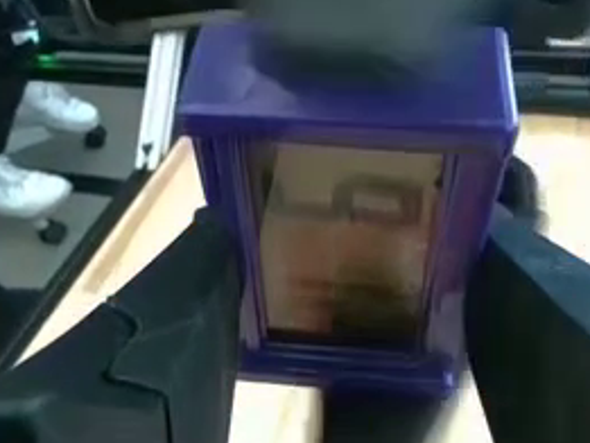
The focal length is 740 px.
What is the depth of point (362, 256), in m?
0.091
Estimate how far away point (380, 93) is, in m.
0.077
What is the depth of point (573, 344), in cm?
6.9
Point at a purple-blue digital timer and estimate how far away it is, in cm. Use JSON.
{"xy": [349, 163], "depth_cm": 7.9}
